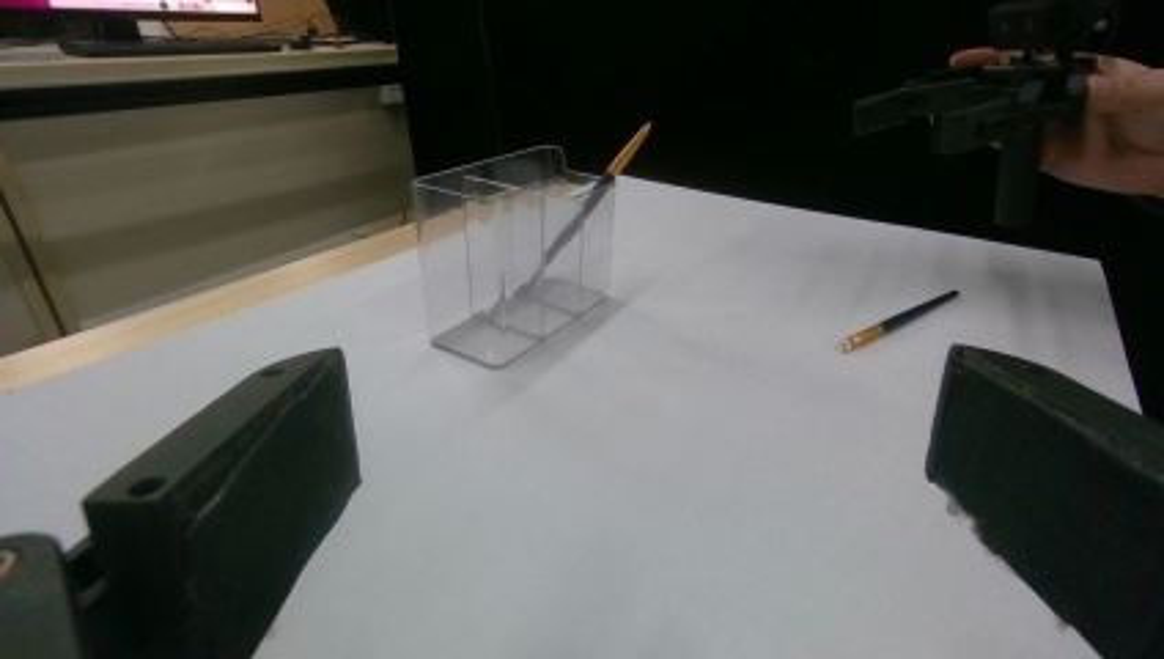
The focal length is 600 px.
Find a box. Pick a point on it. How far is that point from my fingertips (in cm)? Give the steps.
Where the fingertips would meet: at (633, 369), depth ≈ 11.4 cm
Box: at (514, 215), depth ≈ 31.2 cm
Forward = object depth − fingertip depth = 31.2 − 11.4 = 19.8 cm
Right of the fingertips ≈ -4.5 cm
Down from the fingertips ≈ -6.8 cm
Straight-line distance = √(forward² + right² + down²) = √(19.8² + (-4.5)² + (-6.8)²) = 21.4 cm
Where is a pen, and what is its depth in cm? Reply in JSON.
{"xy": [855, 341], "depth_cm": 37.4}
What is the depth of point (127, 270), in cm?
133.1
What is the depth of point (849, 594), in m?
0.216
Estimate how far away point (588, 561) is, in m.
0.227
